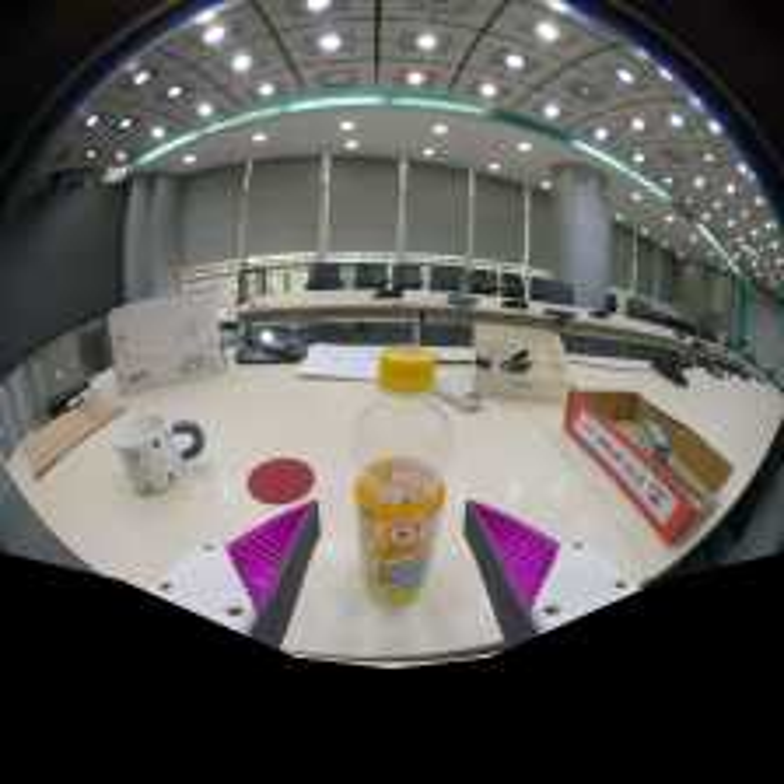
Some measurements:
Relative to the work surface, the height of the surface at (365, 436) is 6.4 in.
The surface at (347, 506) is 0.0 in above the work surface.
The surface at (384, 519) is 4.5 in above the work surface.
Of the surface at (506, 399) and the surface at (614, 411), the surface at (506, 399) is lower.
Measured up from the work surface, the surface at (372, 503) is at 4.7 in.
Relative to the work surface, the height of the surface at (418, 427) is 6.8 in.
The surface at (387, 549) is 3.3 in above the work surface.
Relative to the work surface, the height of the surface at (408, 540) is 3.8 in.
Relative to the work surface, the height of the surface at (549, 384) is 1.6 in.
